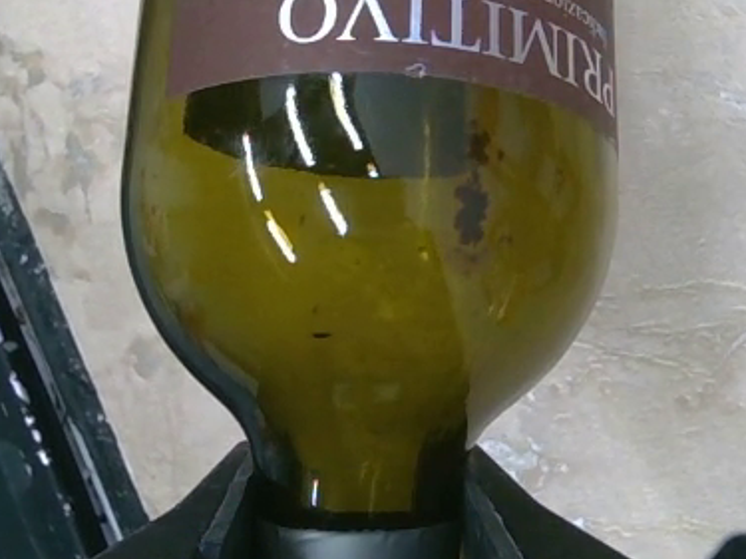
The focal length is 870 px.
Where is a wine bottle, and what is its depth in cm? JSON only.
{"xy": [371, 162], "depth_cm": 10.0}
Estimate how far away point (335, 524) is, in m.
0.11
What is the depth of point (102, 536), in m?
0.30
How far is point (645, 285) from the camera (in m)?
0.23
